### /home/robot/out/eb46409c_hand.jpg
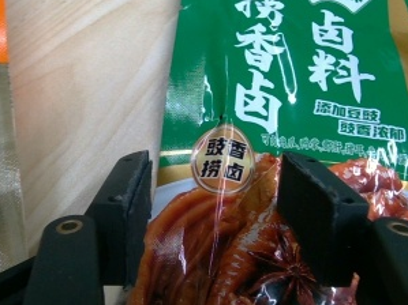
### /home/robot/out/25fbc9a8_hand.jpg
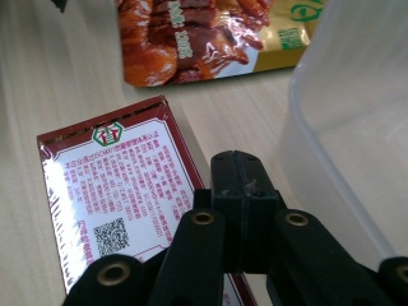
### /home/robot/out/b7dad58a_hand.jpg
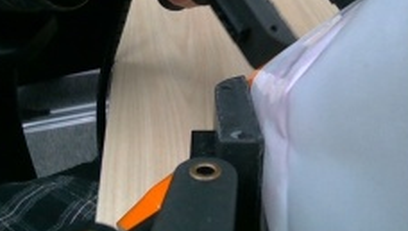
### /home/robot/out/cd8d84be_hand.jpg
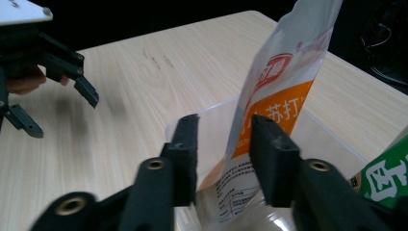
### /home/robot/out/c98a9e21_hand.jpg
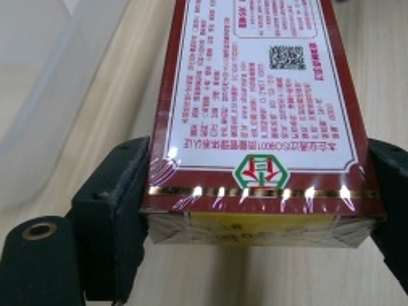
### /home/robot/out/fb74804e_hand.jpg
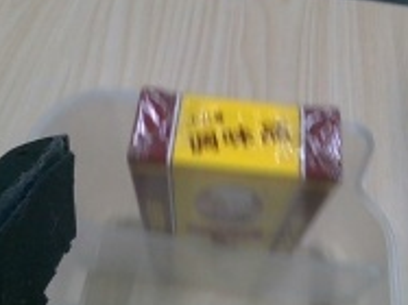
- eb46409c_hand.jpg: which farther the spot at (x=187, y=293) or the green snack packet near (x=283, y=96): The green snack packet near (x=283, y=96).
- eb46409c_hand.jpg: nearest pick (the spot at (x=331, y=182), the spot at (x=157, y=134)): The spot at (x=331, y=182).
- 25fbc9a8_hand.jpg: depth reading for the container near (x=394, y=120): 0.151 m.
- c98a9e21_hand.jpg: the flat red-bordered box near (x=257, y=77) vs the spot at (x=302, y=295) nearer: The flat red-bordered box near (x=257, y=77).
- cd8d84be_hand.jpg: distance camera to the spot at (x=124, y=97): 0.354 m.
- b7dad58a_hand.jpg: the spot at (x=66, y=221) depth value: 0.312 m.
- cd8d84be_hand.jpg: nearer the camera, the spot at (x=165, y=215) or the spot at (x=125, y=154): The spot at (x=165, y=215).
